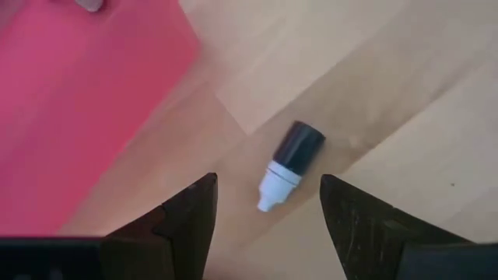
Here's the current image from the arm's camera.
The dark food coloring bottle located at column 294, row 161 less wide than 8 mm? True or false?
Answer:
false
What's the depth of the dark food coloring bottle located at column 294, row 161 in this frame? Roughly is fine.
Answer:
Roughly 128 mm.
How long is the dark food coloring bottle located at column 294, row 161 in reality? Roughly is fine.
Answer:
Somewhere around 52 mm.
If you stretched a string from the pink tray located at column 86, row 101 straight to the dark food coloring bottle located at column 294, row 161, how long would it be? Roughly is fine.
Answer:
Around 164 mm.
